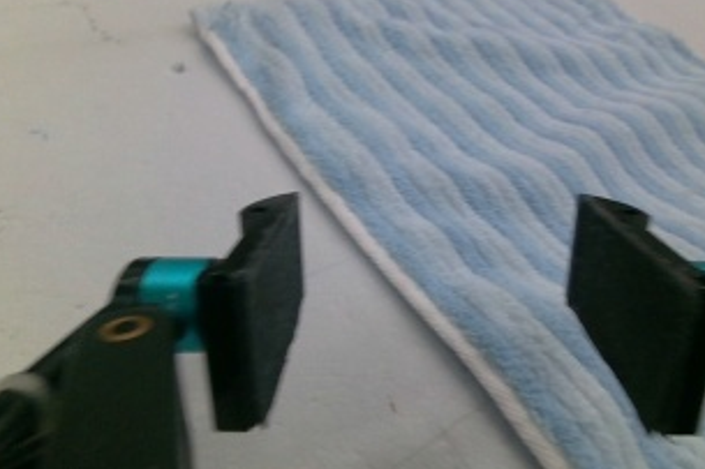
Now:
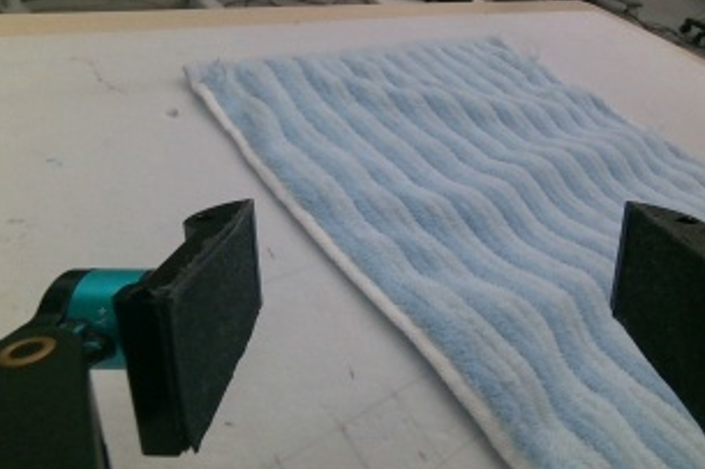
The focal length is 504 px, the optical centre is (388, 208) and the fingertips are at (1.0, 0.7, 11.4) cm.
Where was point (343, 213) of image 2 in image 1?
[379, 194]
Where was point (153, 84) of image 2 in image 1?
[156, 32]
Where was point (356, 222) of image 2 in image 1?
[395, 205]
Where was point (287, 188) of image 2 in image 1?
[313, 163]
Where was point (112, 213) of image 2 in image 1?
[106, 199]
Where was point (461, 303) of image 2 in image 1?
[525, 315]
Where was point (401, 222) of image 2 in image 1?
[448, 205]
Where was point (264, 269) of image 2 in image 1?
[307, 261]
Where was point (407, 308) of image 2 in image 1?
[460, 321]
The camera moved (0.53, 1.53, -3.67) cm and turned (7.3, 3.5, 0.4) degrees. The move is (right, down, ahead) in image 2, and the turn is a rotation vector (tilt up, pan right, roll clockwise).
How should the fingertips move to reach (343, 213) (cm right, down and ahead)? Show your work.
Match in image 1: (379, 194)
Lens distortion: small
With the camera's turn undone = (379, 194) rotated by (-7.3, -3.5, -0.4) degrees = (348, 259)
Parallax in y = 259 − 213 = 46 px
Pixels from centre = 259 − 208 = 51 px
Depth = (focal length × move down − pixels from centre × move ahead) ÷ parallax = (504 × 1.53 − 51 × (-3.67)) ÷ 46 = (771.12 − (-187.17)) ÷ 46 = 958.29 ÷ 46 = 20.8 cm
Right of the camera = (x − centre x) × depth ÷ focal length = (343 − 388) × 20.8 ÷ 504 = -1.9 cm
Down from the camera = (y − centre y) × depth ÷ focal length = (213 − 208) × 20.8 ÷ 504 = 0.2 cm
Offset = (right, down, depth) − fingertips = (-1.9, 0.2, 20.8) − (1.0, 0.7, 11.4) = (-2.9, -0.5, 9.4) cm
Between the fingers? no
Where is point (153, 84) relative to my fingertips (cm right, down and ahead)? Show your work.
Match in image 1: (156, 32)
Lens distortion: small
With the camera's turn undone = (156, 32) rotated by (-7.3, -3.5, -0.4) degrees = (126, 99)
Parallax in x = 126 − 153 = -27 px
Pixels from centre = 126 − 388 = -262 px
Depth = (focal length × move right − pixels from centre × move ahead) ÷ parallax = (504 × 0.53 − (-262) × (-3.67)) ÷ (-27) = (267.12 − 961.54) ÷ (-27) = -694.42 ÷ (-27) = 25.7 cm
Right of the camera = (x − centre x) × depth ÷ focal length = (153 − 388) × 25.7 ÷ 504 = -12.0 cm
Down from the camera = (y − centre y) × depth ÷ focal length = (84 − 208) × 25.7 ÷ 504 = -6.3 cm
Offset = (right, down, depth) − fingertips = (-12.0, -6.3, 25.7) − (1.0, 0.7, 11.4) = (-13.0, -7.0, 14.3) cm
Between the fingers? no
